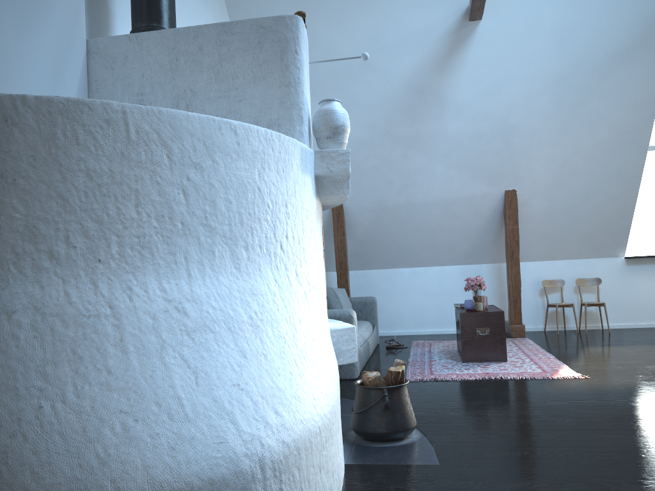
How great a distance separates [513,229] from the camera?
7184 millimetres

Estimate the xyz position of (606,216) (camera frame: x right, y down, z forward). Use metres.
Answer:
(3.56, -0.37, 7.24)

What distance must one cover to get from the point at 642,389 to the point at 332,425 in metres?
2.88

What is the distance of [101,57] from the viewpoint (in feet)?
10.2

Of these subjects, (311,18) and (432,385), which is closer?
(432,385)

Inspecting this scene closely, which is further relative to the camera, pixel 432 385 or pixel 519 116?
pixel 519 116

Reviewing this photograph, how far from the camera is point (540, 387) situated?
433cm

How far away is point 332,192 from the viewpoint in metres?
3.04

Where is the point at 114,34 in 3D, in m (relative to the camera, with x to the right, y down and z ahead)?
(-1.41, -1.40, 3.76)

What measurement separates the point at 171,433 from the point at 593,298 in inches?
285

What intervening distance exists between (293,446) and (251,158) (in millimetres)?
1135

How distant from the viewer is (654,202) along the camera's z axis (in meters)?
22.0

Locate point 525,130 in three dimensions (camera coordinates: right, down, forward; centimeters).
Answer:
(231, -134, 662)

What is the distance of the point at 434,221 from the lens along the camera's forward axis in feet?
24.8

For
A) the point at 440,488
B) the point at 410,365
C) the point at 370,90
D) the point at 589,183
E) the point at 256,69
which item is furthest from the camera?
the point at 589,183

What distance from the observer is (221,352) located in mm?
1937

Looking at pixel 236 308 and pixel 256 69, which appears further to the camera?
pixel 256 69

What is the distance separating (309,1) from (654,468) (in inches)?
204

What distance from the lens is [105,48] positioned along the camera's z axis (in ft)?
10.1

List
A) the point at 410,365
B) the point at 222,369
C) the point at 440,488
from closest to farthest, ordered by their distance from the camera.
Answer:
1. the point at 222,369
2. the point at 440,488
3. the point at 410,365

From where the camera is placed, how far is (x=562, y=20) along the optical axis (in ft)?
19.1

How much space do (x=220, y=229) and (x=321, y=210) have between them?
1.12 meters

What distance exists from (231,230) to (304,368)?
0.61 meters
